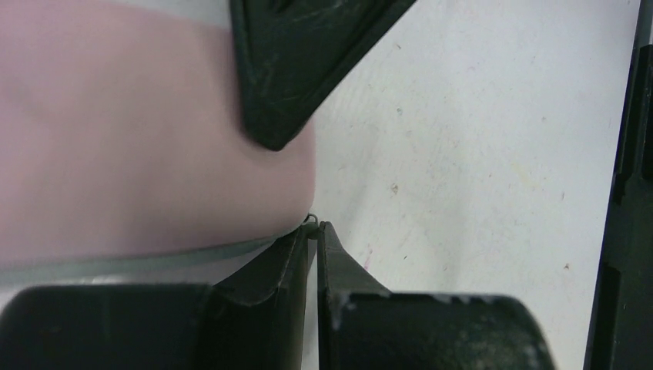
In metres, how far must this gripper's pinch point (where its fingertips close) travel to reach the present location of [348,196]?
0.027

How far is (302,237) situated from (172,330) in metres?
0.089

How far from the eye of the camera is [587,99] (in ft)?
0.877

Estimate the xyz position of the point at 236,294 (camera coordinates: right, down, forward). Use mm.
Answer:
(-18, 22, 69)

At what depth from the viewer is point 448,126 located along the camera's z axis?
19.8cm

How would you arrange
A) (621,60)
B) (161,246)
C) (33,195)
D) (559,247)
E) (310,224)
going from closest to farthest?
(33,195), (161,246), (310,224), (559,247), (621,60)

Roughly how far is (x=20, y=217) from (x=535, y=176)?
0.272 metres

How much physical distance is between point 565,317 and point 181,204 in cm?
25.8

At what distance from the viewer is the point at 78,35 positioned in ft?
0.379

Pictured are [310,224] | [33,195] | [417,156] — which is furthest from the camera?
[417,156]

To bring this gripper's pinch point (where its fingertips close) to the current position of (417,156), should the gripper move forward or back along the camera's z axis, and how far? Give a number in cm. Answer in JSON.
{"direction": "forward", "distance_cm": 3.7}

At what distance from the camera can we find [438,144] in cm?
19.4

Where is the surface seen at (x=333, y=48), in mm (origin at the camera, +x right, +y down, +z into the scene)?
(2, -35, 84)

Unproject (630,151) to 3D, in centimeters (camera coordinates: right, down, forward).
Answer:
(26.6, -3.3, 28.7)

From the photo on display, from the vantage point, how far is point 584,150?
25.7 cm

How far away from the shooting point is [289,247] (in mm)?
106

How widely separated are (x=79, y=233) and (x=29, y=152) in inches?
1.18

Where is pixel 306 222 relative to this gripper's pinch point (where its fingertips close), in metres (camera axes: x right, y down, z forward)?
(-0.003, -0.002, 0.004)

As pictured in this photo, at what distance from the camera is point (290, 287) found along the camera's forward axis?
0.081 meters

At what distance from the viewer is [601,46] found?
283 mm

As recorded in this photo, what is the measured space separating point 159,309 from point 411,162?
16.7cm

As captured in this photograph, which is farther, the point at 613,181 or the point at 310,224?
the point at 613,181

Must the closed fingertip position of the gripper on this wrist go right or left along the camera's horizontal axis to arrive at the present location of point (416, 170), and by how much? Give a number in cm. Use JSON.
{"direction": "right", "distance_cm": 5.6}

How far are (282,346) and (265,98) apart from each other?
0.060 metres

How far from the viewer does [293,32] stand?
0.082m

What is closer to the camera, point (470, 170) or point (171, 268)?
point (171, 268)

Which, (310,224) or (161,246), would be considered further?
(310,224)
